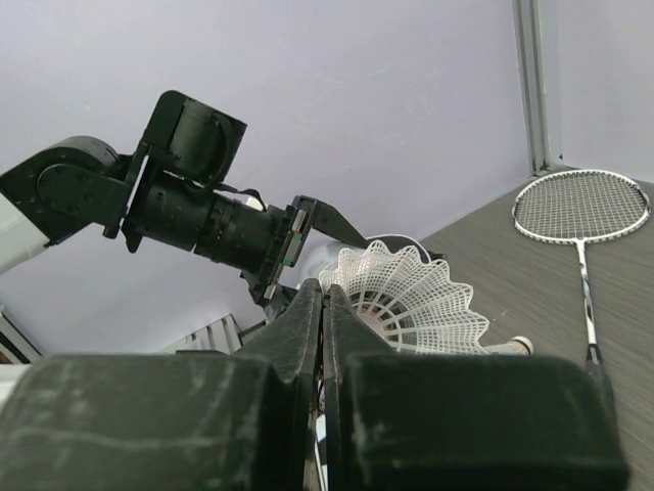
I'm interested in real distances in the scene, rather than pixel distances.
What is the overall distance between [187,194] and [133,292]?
1.417 ft

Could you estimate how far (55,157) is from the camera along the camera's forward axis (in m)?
0.27

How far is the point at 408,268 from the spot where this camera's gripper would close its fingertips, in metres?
0.04

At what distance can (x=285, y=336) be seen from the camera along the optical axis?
0.09 meters

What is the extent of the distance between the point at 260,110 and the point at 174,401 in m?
0.65

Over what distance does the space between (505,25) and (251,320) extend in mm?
724

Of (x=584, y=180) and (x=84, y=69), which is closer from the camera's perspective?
(x=84, y=69)

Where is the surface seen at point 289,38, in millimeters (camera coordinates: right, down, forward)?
(-60, -317, 611)

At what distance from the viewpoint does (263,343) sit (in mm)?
89

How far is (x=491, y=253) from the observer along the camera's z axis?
63.8 cm

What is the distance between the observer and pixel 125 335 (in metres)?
0.69

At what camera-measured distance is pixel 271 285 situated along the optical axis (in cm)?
33.1

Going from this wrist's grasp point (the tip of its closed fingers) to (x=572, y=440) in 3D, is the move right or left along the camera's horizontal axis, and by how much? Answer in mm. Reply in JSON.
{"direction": "right", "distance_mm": 22}

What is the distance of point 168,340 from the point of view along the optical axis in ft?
2.37

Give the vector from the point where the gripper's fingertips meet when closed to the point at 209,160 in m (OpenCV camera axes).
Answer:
(-0.088, -0.083, 0.157)

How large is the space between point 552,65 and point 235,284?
0.72 m

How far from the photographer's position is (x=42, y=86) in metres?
0.52

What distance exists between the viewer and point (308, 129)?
67.3 centimetres

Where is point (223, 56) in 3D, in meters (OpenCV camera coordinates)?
(-0.155, -0.278, 0.587)

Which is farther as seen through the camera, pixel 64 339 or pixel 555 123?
pixel 555 123

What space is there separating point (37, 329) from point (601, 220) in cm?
90.1

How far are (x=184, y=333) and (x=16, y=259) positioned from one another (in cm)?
47.4

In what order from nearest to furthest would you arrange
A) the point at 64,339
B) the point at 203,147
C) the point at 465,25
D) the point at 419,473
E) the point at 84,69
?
the point at 419,473
the point at 203,147
the point at 84,69
the point at 64,339
the point at 465,25

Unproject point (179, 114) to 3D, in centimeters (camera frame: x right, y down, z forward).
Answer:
(-11.0, -9.6, 29.3)

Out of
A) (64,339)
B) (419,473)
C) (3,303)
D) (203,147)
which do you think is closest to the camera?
(419,473)

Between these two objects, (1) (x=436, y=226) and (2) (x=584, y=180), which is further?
(1) (x=436, y=226)

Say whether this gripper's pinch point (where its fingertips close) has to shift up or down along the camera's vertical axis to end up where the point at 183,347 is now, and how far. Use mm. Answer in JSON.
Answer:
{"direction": "down", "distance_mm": 161}
